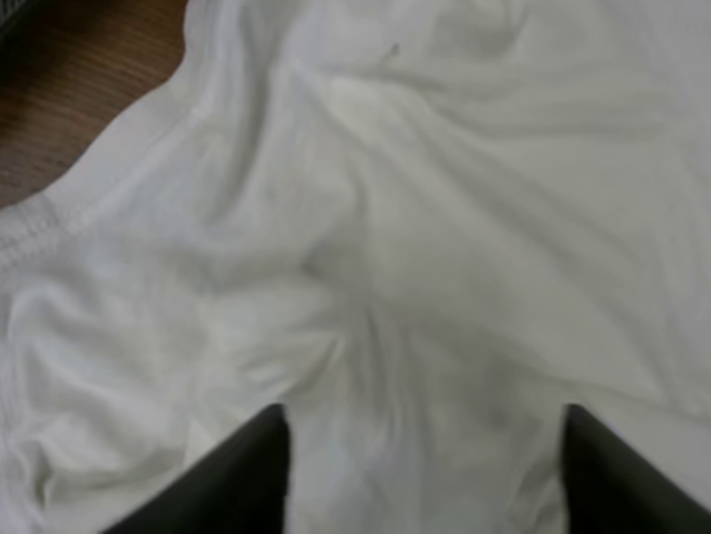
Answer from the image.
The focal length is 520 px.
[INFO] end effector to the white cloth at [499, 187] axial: 140 mm
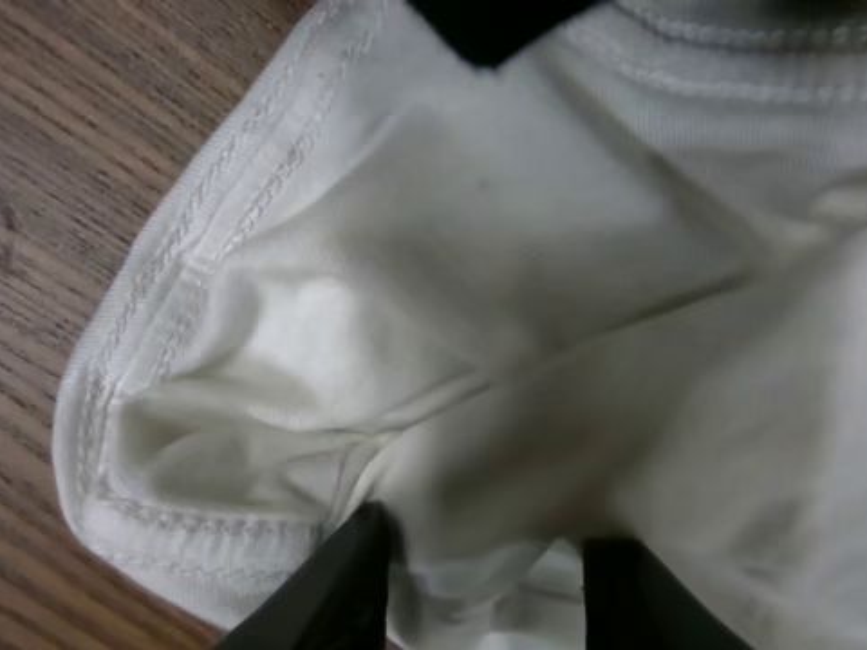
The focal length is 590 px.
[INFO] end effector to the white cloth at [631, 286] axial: 8 mm
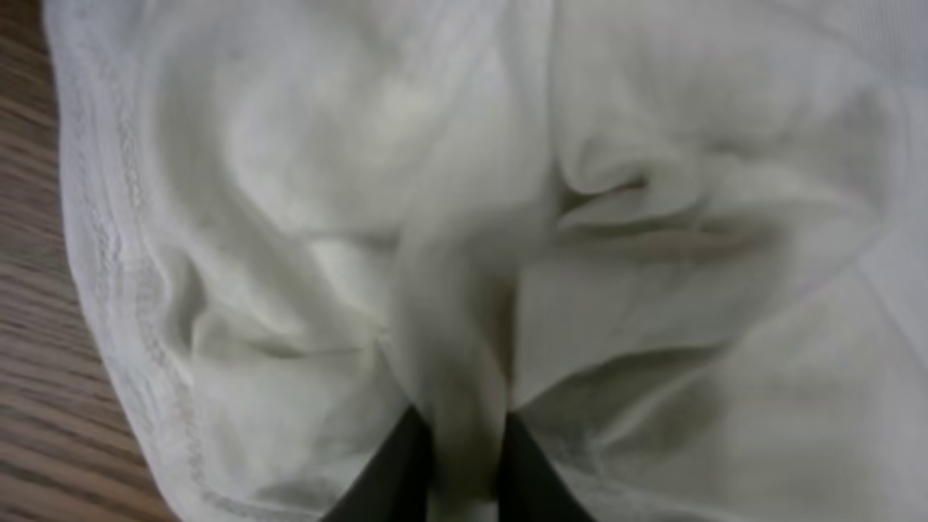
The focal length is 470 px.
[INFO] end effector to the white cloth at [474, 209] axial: 17 mm
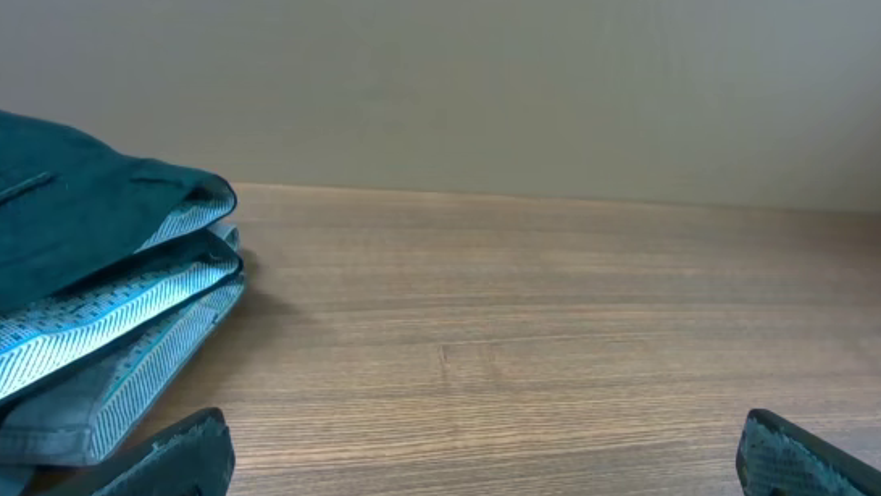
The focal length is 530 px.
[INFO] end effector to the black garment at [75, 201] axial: 209 mm
